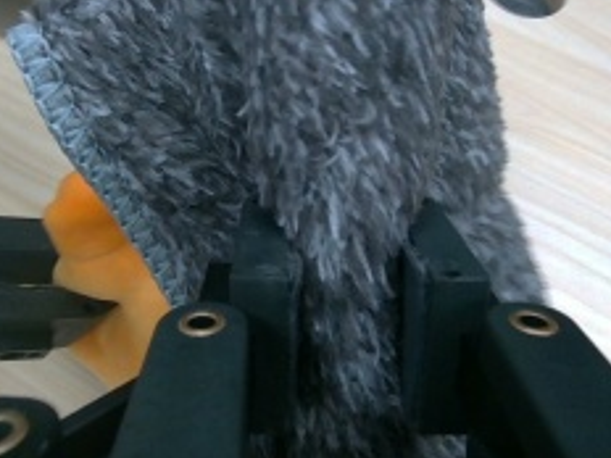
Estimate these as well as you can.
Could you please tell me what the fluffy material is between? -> It is between the black jaws of the gripper.
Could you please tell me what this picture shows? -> A close-up of a black gripper with its jaws on either side of a grey fuzzy cloth, with an orange object partly hidden behind it.
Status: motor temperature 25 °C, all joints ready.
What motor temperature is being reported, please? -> 25 °C
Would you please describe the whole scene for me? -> A grey, fluffy cloth with a blue-grey stitched edge fills much of the view, and the black jaws of a gripper are around part of it. To the left, an orange object is partly visible beside another dark, pointed part. The surface behind is pale with a light wood-like grain.
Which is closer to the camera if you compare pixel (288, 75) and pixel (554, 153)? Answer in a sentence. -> The closer one is pixel (288, 75).
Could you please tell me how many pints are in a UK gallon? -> Eight pints
